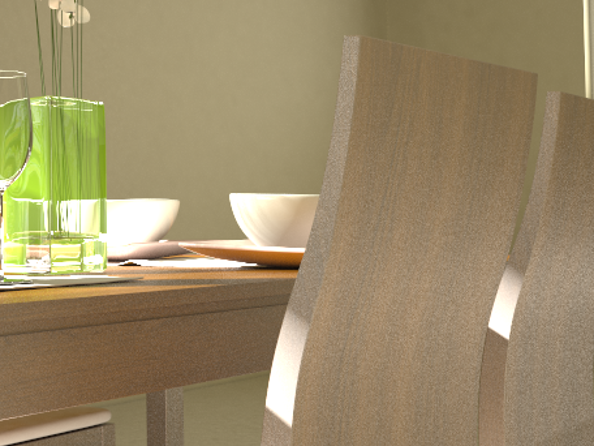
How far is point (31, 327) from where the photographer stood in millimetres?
1056

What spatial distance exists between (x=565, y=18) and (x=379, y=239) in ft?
20.4

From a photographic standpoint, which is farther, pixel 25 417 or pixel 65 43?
pixel 65 43

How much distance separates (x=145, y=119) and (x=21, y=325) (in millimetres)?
4792

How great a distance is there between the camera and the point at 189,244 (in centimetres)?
170

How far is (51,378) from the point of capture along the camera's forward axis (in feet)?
3.51

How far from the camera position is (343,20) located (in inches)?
286

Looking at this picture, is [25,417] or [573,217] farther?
[25,417]

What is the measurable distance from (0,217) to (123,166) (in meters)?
4.41

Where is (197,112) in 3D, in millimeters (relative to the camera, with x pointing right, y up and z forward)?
(-528, 584, 6097)

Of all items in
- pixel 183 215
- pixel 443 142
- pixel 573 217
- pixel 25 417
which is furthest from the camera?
pixel 183 215

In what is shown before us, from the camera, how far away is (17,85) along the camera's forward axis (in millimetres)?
1257

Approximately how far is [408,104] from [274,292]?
0.36 meters

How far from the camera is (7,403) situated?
1.03 meters

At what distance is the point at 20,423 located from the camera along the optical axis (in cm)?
227

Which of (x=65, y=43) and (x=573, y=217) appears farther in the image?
(x=65, y=43)

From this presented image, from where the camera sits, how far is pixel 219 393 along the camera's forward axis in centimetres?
590

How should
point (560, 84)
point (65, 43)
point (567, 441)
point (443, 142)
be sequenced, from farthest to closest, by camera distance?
point (560, 84) > point (65, 43) > point (567, 441) > point (443, 142)

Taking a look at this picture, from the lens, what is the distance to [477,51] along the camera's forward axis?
24.0ft

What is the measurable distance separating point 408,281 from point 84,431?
1.42 metres

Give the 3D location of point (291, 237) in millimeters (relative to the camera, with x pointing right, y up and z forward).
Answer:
(-9, -21, 1662)

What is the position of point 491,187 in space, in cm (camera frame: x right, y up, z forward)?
(20, 4, 122)

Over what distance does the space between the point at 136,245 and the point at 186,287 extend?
2.36 ft
